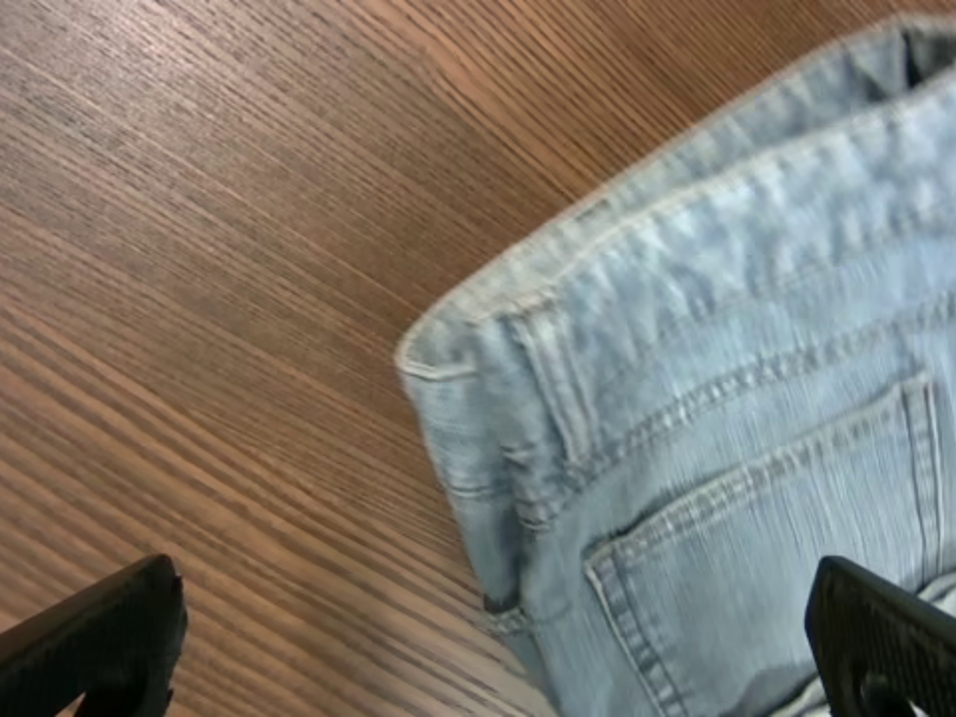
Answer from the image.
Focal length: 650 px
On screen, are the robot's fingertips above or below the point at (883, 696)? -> above
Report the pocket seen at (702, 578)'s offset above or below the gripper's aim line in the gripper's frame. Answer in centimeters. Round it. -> down: 9
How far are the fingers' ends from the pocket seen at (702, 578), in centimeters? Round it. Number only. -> 15
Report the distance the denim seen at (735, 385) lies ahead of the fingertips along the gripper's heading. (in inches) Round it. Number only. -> 5
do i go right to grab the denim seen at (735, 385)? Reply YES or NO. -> YES
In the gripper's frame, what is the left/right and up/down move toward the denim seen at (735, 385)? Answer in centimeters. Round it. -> right: 8, then down: 3
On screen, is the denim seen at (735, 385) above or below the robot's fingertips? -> above
